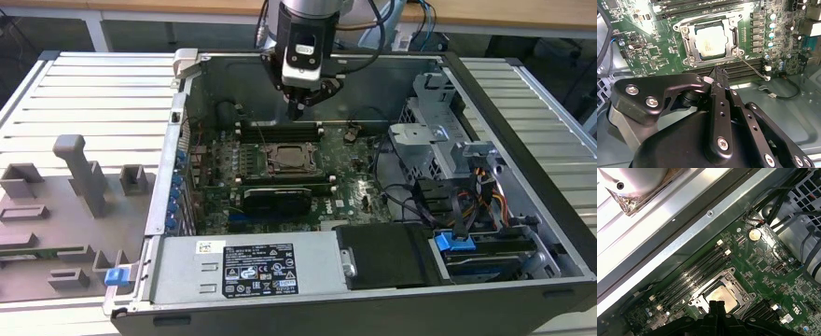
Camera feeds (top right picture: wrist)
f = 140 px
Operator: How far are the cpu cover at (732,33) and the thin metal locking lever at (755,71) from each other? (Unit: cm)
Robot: 8.2
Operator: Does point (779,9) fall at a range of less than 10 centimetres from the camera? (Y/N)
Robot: N
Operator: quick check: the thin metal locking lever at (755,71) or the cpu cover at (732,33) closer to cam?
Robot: cpu cover
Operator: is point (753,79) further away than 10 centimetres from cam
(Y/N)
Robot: Y
